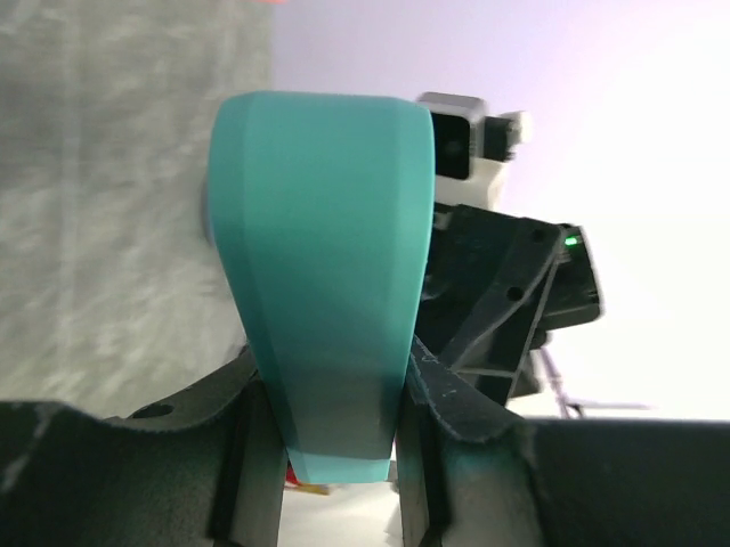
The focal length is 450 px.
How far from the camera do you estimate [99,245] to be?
260mm

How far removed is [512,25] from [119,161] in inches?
19.88

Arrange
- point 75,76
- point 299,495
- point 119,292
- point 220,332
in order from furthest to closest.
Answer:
point 299,495
point 220,332
point 119,292
point 75,76

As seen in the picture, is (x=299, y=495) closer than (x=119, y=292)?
No

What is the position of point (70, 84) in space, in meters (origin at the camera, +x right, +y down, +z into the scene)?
(-0.144, -0.094, 0.217)

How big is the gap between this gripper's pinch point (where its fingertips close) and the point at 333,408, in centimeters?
5.1

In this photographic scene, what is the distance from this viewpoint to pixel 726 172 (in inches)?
24.14

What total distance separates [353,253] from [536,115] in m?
0.628

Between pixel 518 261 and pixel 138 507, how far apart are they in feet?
0.637

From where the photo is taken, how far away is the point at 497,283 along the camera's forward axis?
0.688 feet

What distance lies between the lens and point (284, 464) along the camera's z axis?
120 mm

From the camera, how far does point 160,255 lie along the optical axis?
33.7cm

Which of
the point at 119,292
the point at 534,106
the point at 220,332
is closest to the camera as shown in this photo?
the point at 119,292

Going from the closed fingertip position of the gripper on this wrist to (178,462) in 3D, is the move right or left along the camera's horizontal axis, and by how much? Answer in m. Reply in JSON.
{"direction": "left", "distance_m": 0.016}

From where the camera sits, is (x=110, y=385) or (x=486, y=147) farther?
(x=110, y=385)

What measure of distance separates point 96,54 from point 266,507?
24.6cm

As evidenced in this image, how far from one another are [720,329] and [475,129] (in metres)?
0.748

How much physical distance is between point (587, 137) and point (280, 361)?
0.654 metres

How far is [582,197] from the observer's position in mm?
651

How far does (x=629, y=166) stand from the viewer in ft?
2.053

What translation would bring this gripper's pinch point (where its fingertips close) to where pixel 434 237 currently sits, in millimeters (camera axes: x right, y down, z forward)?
(45, -39, 101)

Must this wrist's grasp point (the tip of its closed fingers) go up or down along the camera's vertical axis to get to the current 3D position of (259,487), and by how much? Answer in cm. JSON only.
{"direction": "down", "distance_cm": 2.6}

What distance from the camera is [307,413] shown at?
102 millimetres

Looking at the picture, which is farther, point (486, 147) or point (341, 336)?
point (486, 147)

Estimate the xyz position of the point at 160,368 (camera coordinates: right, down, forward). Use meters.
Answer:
(-0.167, 0.076, 0.365)

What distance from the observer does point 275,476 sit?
10.8 centimetres

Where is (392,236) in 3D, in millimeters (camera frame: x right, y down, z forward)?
(4, -6, 64)
